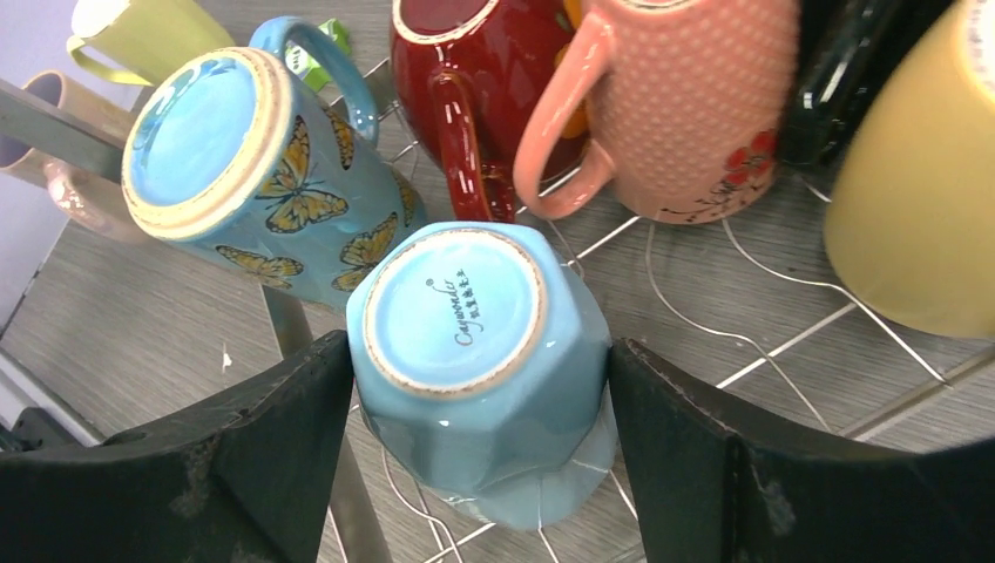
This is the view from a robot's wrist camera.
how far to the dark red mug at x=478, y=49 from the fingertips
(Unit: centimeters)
12.5 cm.
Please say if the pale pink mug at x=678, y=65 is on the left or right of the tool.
right
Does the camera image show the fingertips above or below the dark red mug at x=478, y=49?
In the camera image, the fingertips are below the dark red mug at x=478, y=49.
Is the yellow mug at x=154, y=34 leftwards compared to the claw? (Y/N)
Y
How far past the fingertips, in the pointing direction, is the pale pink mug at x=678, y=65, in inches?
Approx. 2.6 in.
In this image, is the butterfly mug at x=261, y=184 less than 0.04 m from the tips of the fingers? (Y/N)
N
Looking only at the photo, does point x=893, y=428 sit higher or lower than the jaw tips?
In the photo, point x=893, y=428 appears lower than the jaw tips.
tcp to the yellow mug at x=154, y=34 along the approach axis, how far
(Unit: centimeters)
Something like 32.7 cm.
